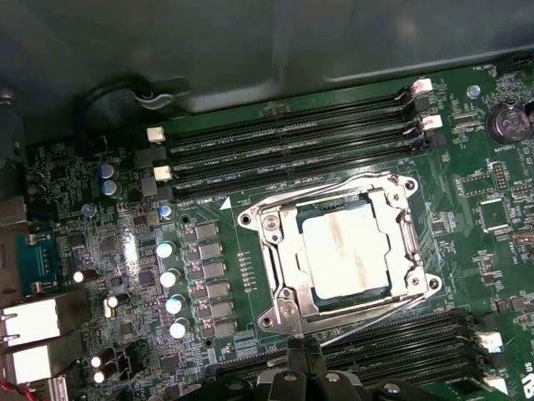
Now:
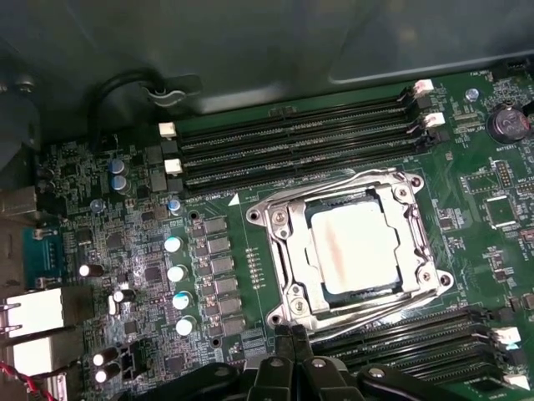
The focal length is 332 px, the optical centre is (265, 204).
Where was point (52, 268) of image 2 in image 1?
[46, 273]
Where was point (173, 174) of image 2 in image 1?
[163, 180]
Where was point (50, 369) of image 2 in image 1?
[49, 375]
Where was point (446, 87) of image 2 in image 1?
[447, 83]
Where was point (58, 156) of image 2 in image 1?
[47, 159]
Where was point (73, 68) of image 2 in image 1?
[54, 77]
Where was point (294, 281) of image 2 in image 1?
[284, 286]
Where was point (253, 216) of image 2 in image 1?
[245, 220]
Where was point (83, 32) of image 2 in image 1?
[59, 46]
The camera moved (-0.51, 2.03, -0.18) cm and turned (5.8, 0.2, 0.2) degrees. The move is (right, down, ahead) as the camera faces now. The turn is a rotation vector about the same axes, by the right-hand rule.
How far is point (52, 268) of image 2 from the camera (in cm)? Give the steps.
Match in image 1: (46, 273)
Lens distortion: small
With the camera's turn undone = (46, 273) rotated by (-5.8, -0.2, -0.2) degrees = (39, 310)
Parallax in y = 310 - 268 = 42 px
Pixels from centre = 310 - 204 = 106 px
Depth = (focal length · move down - pixels from centre · move ahead) / parallax = (332 · 2.03 - 106 · (-0.18)) / 42 = (673.96 - (-19.08)) / 42 = 693.04 / 42 = 16.5 cm
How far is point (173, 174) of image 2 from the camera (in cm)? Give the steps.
Match in image 1: (163, 180)
Lens distortion: small
With the camera's turn undone = (163, 180) rotated by (-5.8, -0.2, -0.2) degrees = (162, 214)
Parallax in y = 214 - 174 = 40 px
Pixels from centre = 214 - 204 = 10 px
Depth = (focal length · move down - pixels from centre · move ahead) / parallax = (332 · 2.03 - 10 · (-0.18)) / 40 = (673.96 - (-1.8)) / 40 = 675.76 / 40 = 16.9 cm
